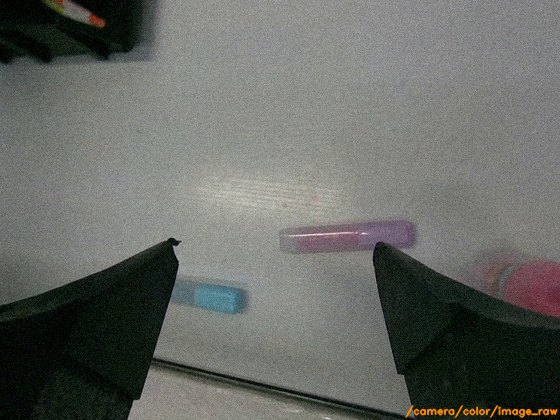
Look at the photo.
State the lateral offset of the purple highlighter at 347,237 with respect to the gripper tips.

right 2 in

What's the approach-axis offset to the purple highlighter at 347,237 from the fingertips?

approx. 4 in

